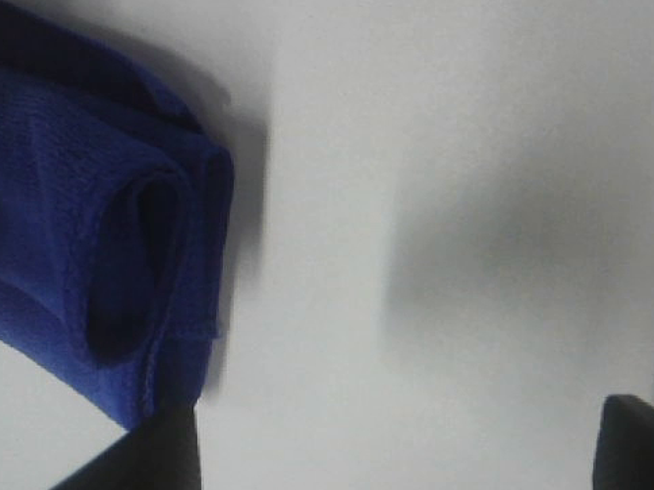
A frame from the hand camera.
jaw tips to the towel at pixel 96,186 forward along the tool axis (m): 0.028
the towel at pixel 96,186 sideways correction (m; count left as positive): +0.056
